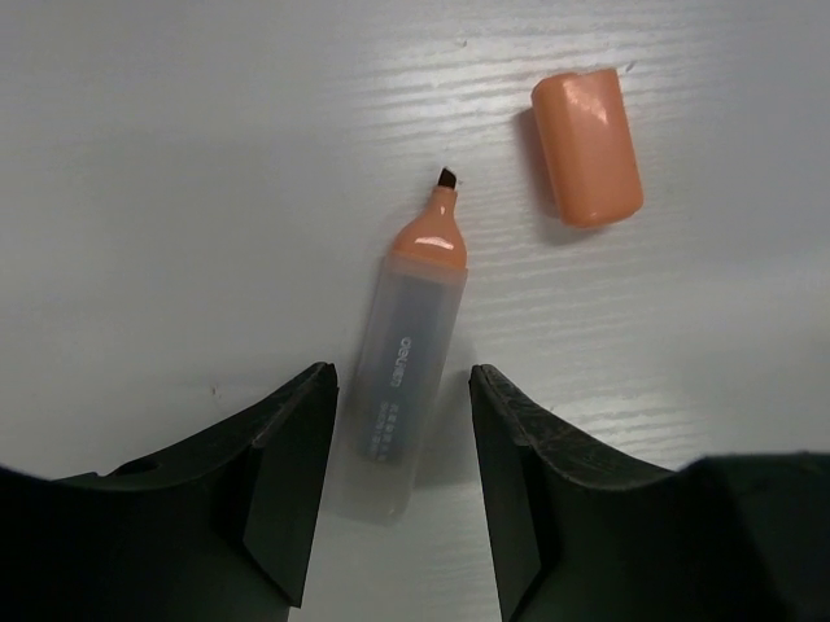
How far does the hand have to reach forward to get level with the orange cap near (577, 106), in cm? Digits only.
4.4
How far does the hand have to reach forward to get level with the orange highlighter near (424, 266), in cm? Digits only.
1.8
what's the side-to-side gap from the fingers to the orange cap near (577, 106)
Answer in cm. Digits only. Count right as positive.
+4.8
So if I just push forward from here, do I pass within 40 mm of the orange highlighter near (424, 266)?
yes
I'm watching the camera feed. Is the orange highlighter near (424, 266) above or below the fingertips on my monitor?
above
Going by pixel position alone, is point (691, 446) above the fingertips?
no
